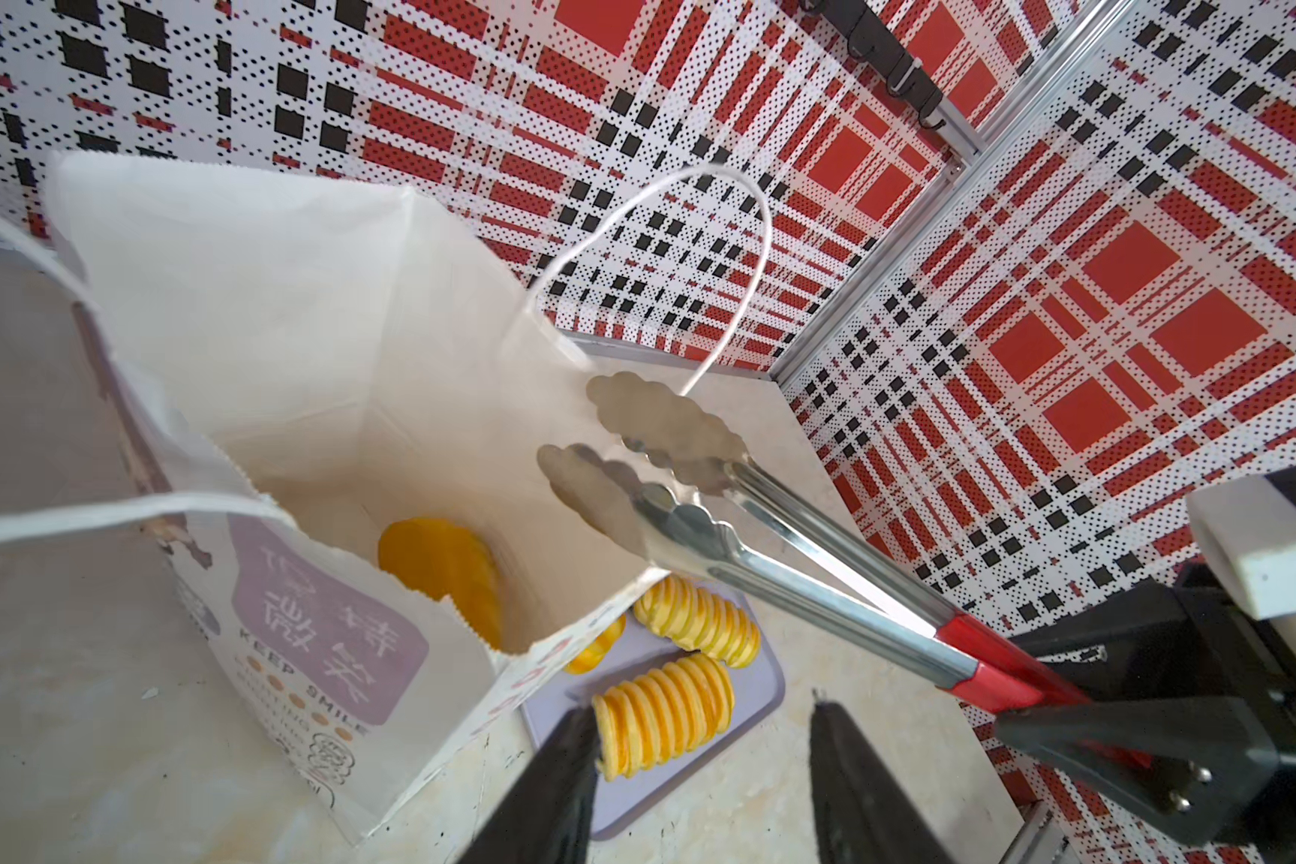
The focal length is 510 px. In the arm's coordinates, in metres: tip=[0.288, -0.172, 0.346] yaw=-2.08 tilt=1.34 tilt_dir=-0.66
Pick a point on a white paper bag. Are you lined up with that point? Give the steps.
White paper bag: at (285, 351)
Spot straight below the gripper: below the image
Offset right in the image: about -0.160 m
Offset up in the image: about 0.196 m
Image right, in the arm's axes = (cos(yaw), sin(yaw)) = (cos(-2.08), sin(-2.08)) = (-0.487, -0.873)
Image up, in the arm's axes = (-sin(yaw), cos(yaw)) = (0.873, -0.487)
Move = offset right * image right + offset up * image up = -0.160 * (-0.487, -0.873) + 0.196 * (0.873, -0.487) = (0.249, 0.044) m
Goal = tip + move = (0.288, -0.172) + (0.249, 0.044) = (0.537, -0.128) m
Distance to move = sqrt(0.249^2 + 0.044^2) = 0.253 m
Lined up (within 0.02 m)? 0.253 >= 0.02, so no
